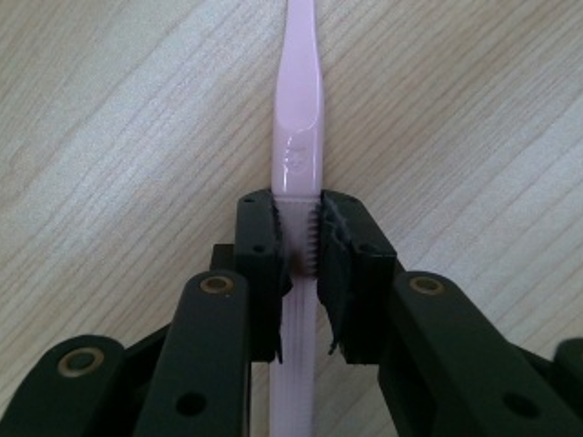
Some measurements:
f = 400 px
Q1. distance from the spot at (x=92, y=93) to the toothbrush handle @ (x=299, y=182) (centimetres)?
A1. Somewhere around 5.8cm.

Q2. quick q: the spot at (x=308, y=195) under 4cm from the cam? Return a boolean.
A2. False

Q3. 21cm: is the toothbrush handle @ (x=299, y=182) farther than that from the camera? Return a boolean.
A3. False

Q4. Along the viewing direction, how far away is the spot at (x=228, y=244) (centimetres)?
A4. I'd estimate 10.1cm.

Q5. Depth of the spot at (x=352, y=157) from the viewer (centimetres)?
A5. It's about 10.6cm away.

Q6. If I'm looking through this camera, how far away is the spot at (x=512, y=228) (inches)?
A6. Depth: 4.5in.

